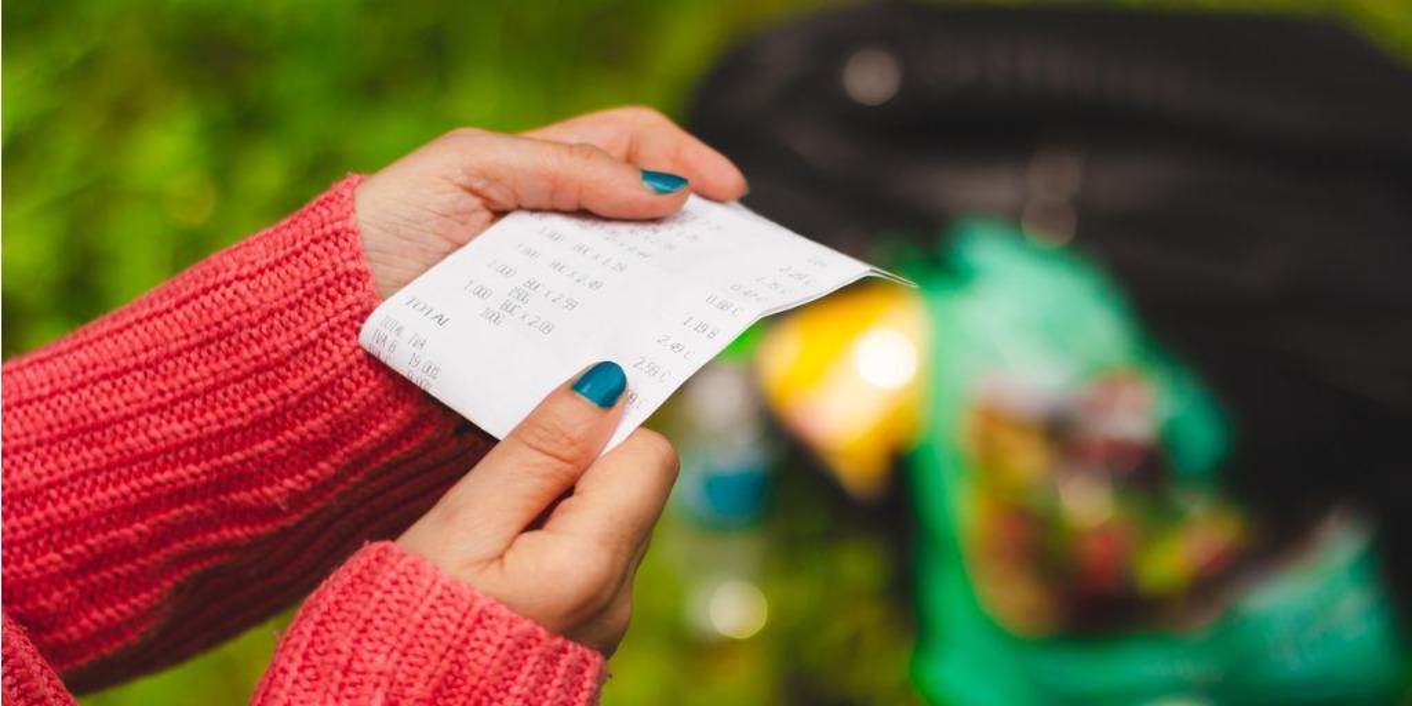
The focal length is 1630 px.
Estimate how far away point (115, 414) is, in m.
0.420
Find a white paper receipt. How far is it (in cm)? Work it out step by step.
Pixel: (596, 306)
Endpoints: (367, 349), (905, 281)
Apparent span = sqrt((905 - 367)**2 + (349 - 281)**2) = 542 px
True span ~ 13.0 cm
Depth = focal length * true span / apparent span = 1630 * 13.0 / 542 = 39.1 cm
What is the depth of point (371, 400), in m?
0.412
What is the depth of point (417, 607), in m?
0.353
